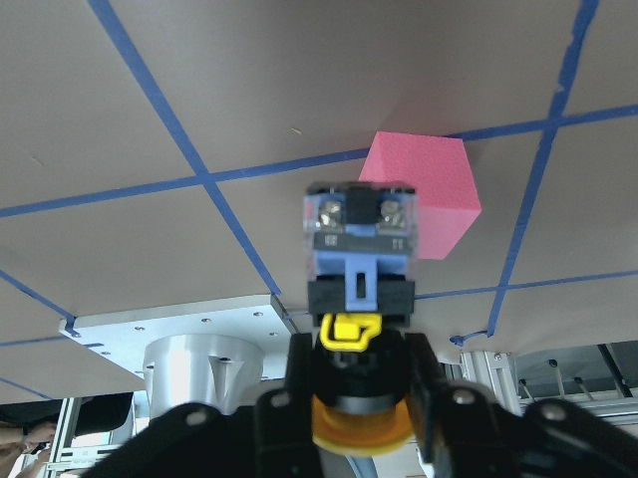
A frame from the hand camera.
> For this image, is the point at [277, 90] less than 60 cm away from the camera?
yep
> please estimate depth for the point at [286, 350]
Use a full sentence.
The point at [286, 350] lies at roughly 59.1 cm from the camera.
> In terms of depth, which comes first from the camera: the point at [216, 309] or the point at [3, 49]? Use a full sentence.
Weighing the point at [216, 309] against the point at [3, 49] for camera distance, the nearer is the point at [3, 49].
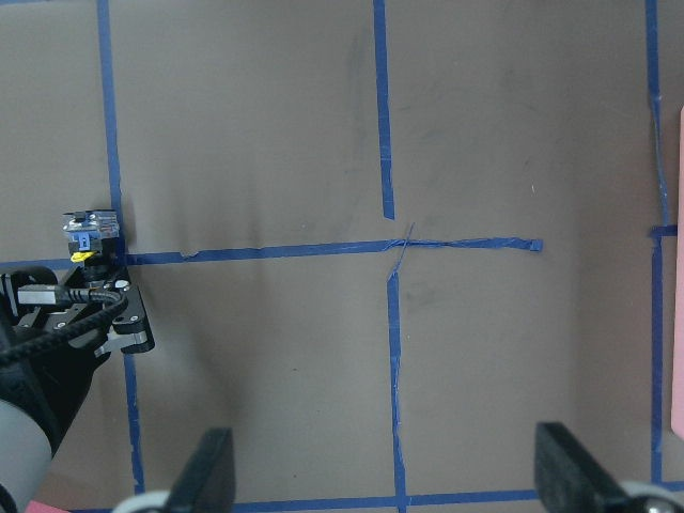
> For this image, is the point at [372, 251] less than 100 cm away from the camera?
yep
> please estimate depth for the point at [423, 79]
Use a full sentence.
The point at [423, 79] lies at roughly 43.1 cm from the camera.
